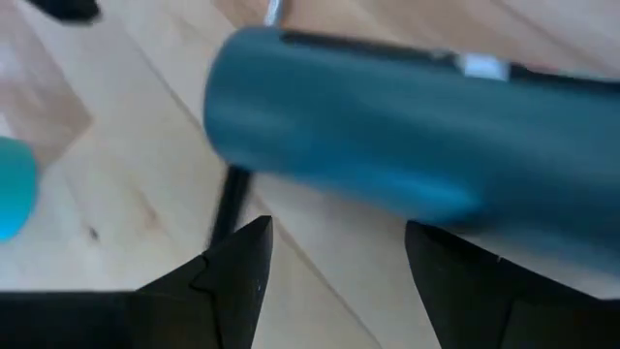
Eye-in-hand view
pixel (401, 228) distance from lens: 5 inches
pixel (590, 30) camera depth: 4 inches
pixel (377, 113) depth (from camera): 3 inches
camera range to pixel (505, 255): 4 inches
closest to lens, pixel (186, 215) or pixel (386, 254): pixel (386, 254)
